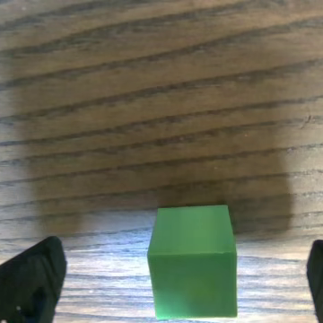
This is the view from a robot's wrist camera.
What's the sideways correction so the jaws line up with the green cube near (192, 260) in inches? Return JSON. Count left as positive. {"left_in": -0.1}
